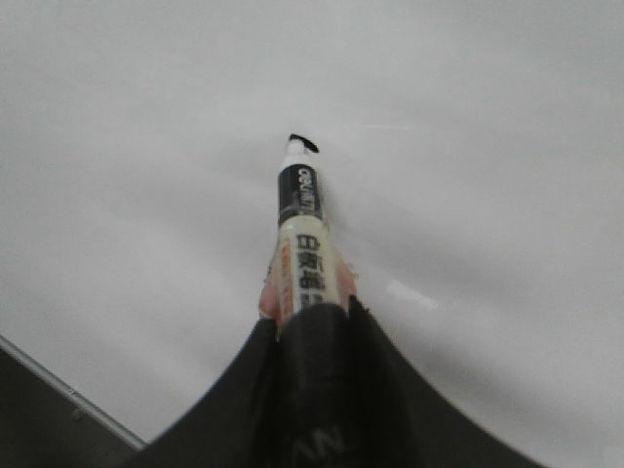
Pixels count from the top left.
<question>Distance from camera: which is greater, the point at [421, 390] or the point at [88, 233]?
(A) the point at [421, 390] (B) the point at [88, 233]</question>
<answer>B</answer>
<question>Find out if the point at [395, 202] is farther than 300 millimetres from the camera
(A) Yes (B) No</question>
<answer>B</answer>
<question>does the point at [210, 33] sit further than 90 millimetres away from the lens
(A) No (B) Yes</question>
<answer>B</answer>
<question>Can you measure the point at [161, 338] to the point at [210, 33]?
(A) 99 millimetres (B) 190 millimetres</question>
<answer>B</answer>
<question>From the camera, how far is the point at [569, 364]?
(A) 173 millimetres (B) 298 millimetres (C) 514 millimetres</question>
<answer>A</answer>
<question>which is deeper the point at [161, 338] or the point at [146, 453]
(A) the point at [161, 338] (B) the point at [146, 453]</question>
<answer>A</answer>
